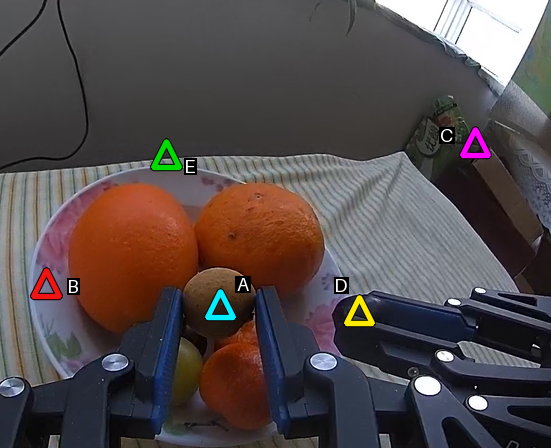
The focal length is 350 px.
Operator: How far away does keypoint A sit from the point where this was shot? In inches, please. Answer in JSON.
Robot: {"value_in": 4.5}
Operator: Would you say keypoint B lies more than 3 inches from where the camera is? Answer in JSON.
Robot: {"value": true}
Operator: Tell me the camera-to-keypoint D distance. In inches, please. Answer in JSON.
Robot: {"value_in": 5.9}
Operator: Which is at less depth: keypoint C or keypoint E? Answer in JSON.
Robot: {"value": "keypoint E"}
